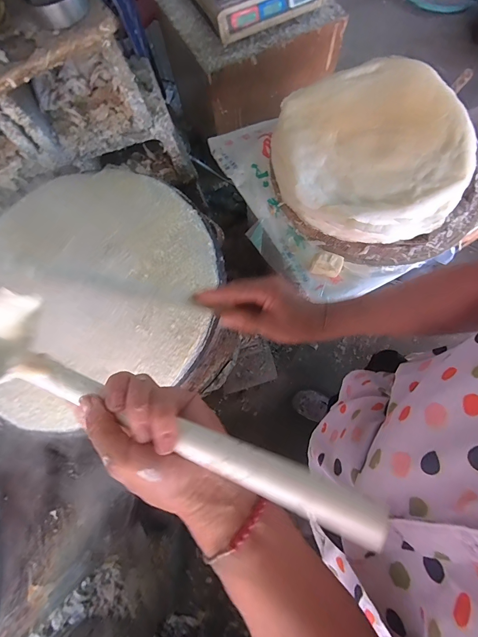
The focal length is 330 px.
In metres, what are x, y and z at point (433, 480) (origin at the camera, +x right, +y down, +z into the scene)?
(0.135, 0.110, 0.228)

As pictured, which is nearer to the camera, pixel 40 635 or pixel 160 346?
pixel 160 346

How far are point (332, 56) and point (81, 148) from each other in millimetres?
847

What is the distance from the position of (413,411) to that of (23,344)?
14.01 inches

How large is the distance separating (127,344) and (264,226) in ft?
1.11

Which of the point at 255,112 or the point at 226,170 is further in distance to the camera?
the point at 255,112

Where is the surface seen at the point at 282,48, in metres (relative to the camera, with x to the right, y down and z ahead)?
(0.125, -0.771, 0.840)

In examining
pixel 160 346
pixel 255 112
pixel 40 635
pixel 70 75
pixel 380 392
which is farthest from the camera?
pixel 255 112

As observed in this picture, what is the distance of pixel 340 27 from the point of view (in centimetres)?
84.5

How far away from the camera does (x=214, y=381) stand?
0.76 metres

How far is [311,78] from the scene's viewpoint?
971mm

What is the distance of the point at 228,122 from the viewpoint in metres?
0.99

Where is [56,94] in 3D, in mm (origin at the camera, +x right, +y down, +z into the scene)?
(-326, -404, 570)

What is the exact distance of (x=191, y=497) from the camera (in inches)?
8.96

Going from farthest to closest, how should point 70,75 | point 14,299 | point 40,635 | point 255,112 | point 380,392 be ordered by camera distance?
point 255,112 > point 40,635 > point 70,75 > point 380,392 > point 14,299

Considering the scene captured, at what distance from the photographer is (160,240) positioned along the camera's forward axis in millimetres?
480

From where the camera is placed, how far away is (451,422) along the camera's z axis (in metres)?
0.23

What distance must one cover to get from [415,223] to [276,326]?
14.84 inches

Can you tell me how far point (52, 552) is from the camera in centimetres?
56.8

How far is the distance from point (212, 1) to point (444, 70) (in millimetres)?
1633

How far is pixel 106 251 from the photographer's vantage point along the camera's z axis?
1.538 feet

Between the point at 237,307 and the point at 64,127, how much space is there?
515 mm
